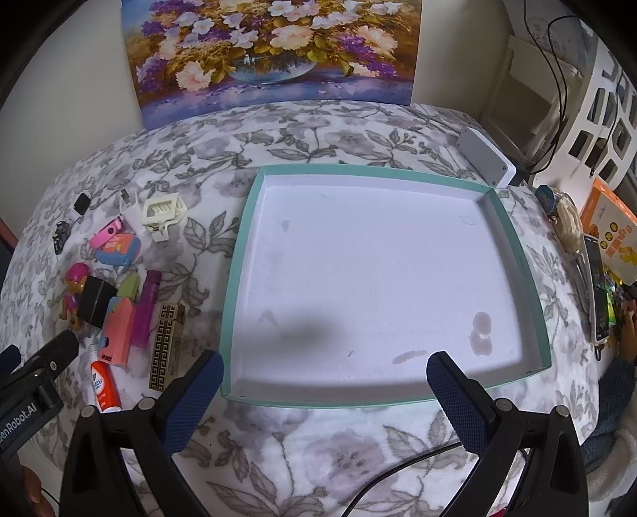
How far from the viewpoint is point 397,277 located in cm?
21.6

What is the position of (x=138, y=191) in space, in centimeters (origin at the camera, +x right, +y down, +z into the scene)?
(-28.0, -13.4, 27.6)

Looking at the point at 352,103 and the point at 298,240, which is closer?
the point at 298,240

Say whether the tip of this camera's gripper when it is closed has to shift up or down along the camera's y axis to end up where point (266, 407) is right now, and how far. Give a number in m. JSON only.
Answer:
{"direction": "down", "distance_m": 0.061}

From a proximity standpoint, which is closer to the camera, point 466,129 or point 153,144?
point 466,129

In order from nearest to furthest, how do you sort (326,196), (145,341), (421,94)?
(145,341), (326,196), (421,94)

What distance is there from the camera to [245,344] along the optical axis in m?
0.187

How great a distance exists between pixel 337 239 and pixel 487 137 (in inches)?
18.15

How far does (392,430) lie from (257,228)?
22.1 cm

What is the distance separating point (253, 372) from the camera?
6.99 inches

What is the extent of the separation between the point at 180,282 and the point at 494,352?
31.1 cm

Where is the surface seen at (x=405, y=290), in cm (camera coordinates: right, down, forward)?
(7.4, 0.9, 21.0)

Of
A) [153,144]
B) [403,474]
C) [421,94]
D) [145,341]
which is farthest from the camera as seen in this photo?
[421,94]

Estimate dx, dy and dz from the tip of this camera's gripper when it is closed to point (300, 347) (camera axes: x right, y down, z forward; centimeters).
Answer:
(-1.9, 1.6, 5.8)

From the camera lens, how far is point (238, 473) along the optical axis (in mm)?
139

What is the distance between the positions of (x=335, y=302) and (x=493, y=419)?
159 millimetres

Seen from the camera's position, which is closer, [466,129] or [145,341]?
[145,341]

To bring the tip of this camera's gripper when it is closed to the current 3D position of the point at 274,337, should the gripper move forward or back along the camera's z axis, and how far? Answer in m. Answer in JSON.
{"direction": "forward", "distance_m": 0.061}

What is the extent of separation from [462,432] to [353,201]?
0.779 feet

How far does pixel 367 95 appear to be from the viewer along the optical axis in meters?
0.380

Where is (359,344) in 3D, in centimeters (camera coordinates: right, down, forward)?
(2.9, 5.1, 18.9)

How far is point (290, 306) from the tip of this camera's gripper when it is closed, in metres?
0.080

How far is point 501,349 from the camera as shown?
0.184 m

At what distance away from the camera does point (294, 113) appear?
0.354m

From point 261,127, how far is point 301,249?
0.846 feet

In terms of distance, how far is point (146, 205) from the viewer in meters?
0.225

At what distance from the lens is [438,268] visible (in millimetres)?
221
